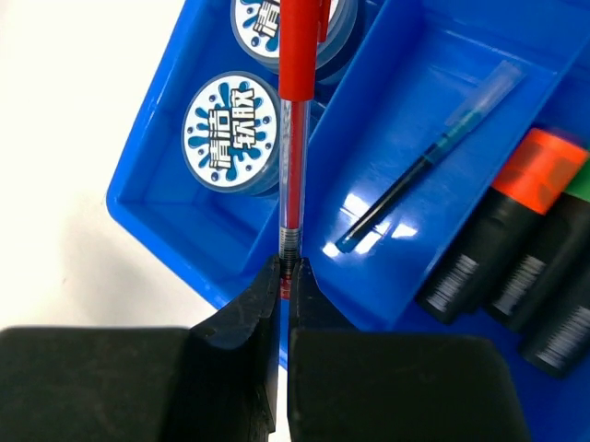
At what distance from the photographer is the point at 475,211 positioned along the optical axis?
0.596ft

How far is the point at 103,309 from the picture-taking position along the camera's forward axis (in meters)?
0.336

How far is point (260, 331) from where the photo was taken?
0.250 ft

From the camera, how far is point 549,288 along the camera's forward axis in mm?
175

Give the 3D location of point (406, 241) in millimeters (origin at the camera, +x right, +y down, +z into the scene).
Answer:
(63, 14, 222)

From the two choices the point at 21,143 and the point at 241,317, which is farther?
the point at 21,143

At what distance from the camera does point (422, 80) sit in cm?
21.5

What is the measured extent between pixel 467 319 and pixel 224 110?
178 mm

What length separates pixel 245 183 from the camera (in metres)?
0.185

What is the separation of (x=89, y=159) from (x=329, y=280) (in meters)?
0.260

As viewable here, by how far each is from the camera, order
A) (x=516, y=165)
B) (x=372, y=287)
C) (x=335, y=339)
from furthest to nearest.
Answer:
(x=372, y=287)
(x=516, y=165)
(x=335, y=339)

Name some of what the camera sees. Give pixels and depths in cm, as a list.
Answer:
- glossy blue tray (396,64): 21.3 cm

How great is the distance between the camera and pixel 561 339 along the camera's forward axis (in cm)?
16.9

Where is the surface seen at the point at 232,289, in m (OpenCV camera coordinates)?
(-0.036, 0.036, 0.184)

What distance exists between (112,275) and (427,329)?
27.6 centimetres

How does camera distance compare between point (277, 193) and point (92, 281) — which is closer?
point (277, 193)

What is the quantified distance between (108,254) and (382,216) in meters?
0.255

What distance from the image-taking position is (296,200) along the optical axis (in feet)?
0.399
